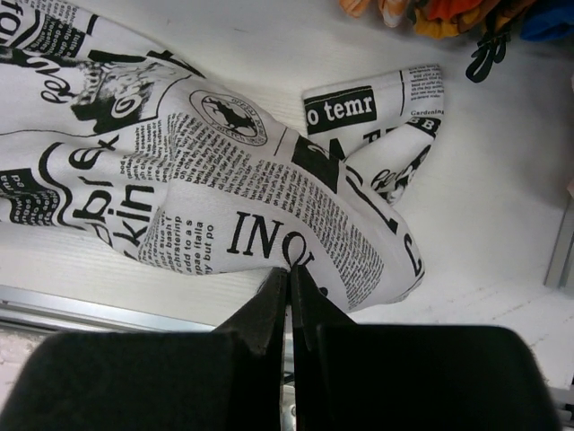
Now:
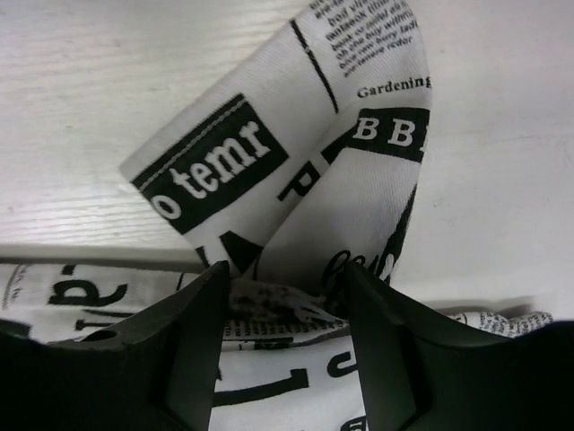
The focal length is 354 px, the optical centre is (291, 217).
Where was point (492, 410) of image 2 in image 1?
on the gripper
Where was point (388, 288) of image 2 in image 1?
on the gripper
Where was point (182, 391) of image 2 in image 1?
on the gripper
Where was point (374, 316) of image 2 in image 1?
on the gripper
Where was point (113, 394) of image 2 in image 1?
on the gripper
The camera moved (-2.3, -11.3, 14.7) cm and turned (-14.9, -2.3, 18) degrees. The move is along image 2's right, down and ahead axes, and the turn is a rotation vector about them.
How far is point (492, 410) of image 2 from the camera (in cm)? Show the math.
Match in image 1: it moves with the camera, so can't triangulate
Depth: about 4.8 cm
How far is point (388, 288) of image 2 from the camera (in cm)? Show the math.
Match in image 1: it moves with the camera, so can't triangulate
Depth: about 11.0 cm
